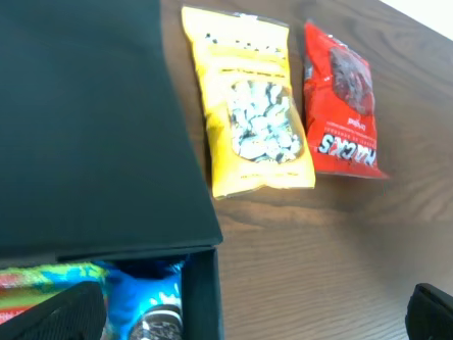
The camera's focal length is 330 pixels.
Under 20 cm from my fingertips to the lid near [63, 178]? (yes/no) Yes.
